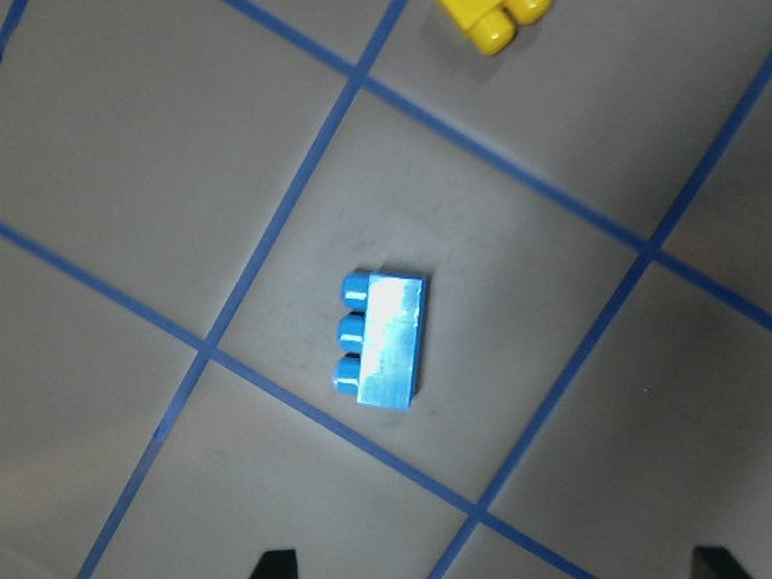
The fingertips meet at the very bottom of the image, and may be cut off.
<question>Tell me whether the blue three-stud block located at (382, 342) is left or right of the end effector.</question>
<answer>Relative to the end effector, the blue three-stud block located at (382, 342) falls on the left.</answer>
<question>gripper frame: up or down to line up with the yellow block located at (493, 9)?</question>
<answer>In the gripper's own frame, the vertical direction toward the yellow block located at (493, 9) is up.</answer>
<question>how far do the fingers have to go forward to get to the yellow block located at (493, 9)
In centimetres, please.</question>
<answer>Measured along the approach axis, the fingertips are short of the yellow block located at (493, 9) by 28.4 cm.</answer>
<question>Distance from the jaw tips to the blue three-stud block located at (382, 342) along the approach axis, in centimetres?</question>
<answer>The forward offset of the blue three-stud block located at (382, 342) from the gripper's fingertips along the gripper's axis is 28.5 cm.</answer>
